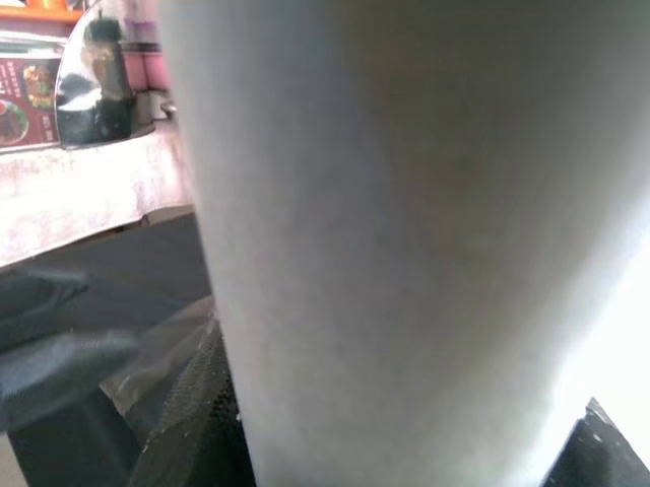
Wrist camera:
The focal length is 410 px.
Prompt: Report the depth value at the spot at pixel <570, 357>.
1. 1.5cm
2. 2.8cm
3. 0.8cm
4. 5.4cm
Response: 4.

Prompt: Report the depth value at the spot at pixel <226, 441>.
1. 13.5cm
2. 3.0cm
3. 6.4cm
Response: 3.

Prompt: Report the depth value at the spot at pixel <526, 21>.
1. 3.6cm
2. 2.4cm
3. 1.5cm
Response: 1.

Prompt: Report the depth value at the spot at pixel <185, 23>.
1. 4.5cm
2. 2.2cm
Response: 1.

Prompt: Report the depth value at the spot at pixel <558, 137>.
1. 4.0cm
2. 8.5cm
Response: 1.

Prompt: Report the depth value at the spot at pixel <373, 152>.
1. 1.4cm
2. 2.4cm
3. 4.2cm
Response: 3.

